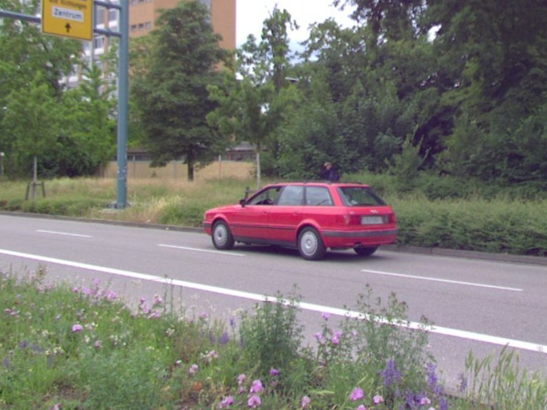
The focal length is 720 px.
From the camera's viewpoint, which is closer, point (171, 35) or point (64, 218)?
point (64, 218)

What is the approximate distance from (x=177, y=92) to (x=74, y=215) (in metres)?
19.7

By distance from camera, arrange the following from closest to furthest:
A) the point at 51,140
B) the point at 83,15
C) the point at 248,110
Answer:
the point at 248,110 → the point at 83,15 → the point at 51,140

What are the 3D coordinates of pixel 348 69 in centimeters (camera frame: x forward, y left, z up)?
(3786, -407, 709)

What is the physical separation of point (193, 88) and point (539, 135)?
23647 mm

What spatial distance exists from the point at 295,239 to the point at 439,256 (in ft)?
9.90

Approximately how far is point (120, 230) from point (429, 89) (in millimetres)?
17782

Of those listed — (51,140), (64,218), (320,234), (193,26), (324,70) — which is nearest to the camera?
(320,234)

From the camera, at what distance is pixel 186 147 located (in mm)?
40814

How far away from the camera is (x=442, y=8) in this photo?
803 inches

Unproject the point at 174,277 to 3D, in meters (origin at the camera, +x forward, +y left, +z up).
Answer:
(10.94, 1.43, -1.02)

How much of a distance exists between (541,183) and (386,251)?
32.1 ft

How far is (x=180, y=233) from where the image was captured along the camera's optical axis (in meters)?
20.8

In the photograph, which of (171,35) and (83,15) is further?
(171,35)

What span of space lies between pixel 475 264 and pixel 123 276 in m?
5.95

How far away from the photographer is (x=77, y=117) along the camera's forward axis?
158ft

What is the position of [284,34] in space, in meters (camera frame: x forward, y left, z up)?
(44.94, -0.78, 10.51)

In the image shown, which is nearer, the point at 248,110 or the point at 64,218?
the point at 248,110

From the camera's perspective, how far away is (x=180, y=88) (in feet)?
132

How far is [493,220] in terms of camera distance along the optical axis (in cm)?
1348

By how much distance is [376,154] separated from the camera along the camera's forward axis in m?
30.7

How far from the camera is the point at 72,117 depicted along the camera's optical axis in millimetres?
50124

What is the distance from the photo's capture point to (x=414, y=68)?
119 ft
